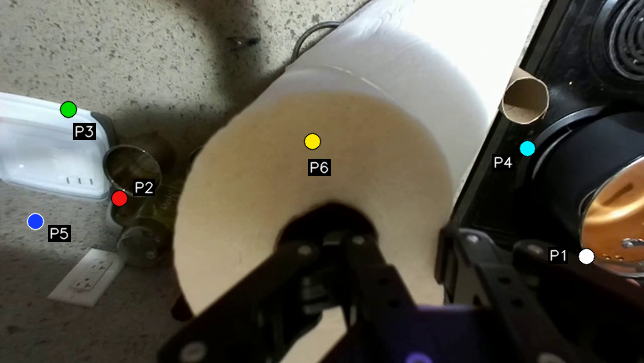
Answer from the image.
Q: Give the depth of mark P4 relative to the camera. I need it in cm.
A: About 63.5 centimeters
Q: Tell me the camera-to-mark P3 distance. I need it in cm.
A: About 67.7 centimeters
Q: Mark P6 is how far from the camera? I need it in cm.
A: About 12.5 centimeters
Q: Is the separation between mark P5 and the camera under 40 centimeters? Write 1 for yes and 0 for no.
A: 0
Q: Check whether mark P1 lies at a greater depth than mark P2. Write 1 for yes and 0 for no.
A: 0
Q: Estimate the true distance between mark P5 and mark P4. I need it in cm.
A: About 88.9 centimeters
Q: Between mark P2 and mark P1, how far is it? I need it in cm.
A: About 78.4 centimeters
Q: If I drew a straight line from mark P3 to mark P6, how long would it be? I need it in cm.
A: About 73.2 centimeters
